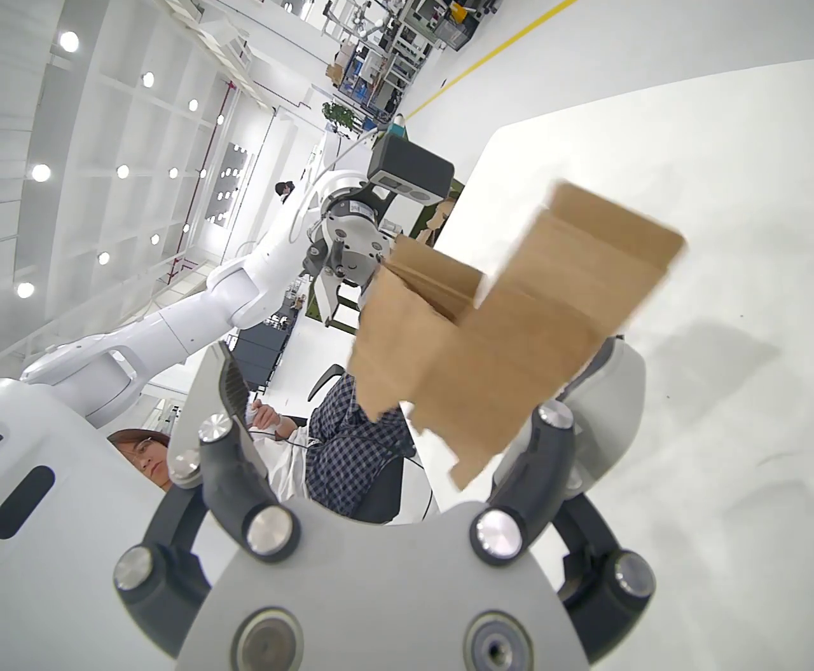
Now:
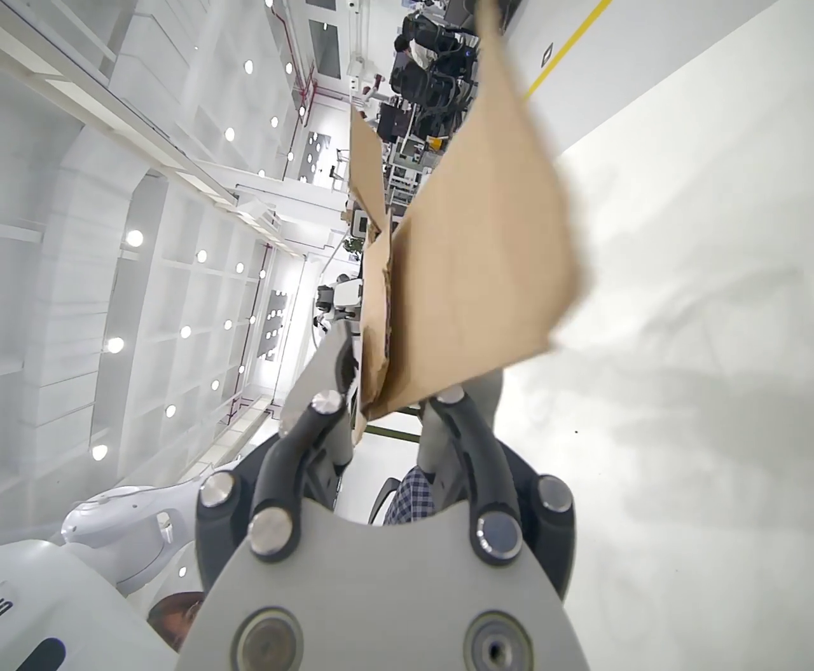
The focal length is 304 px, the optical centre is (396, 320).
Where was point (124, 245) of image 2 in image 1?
[56, 49]
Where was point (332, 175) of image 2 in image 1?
[326, 13]
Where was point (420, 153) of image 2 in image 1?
[438, 19]
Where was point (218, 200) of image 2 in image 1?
[177, 9]
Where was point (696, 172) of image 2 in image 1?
[693, 182]
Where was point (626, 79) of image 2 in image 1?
[677, 29]
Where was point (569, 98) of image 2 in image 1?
[615, 24]
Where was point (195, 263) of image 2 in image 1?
[139, 87]
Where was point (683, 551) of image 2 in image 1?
hidden
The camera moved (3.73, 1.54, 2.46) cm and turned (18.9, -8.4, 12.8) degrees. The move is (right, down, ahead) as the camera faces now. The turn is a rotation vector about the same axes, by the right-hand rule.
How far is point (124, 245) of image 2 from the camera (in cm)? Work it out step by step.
Same point in image 1: (56, 49)
Lens distortion: too large to triangulate
Depth by eye ≈ 408.6 cm
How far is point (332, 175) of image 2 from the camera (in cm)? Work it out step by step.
Same point in image 1: (326, 13)
Lens distortion: too large to triangulate
Depth by eye ≈ 632.1 cm
